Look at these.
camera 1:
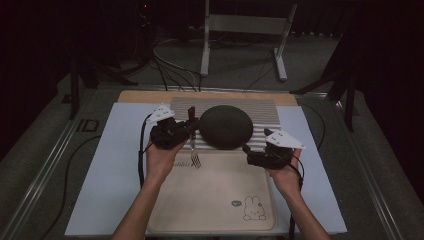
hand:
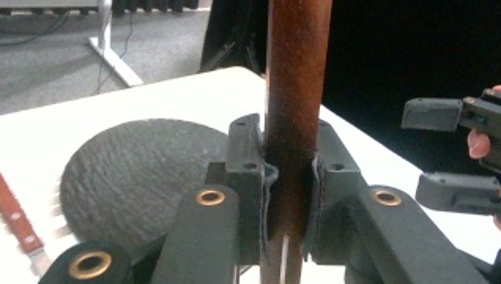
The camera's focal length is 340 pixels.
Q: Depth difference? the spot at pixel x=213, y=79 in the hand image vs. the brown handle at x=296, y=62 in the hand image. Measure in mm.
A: 530mm.
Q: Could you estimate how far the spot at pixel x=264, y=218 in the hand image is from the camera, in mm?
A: 81mm.
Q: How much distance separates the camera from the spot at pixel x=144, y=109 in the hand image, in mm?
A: 469mm.
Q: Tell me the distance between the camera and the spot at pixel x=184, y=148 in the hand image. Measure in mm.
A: 394mm.
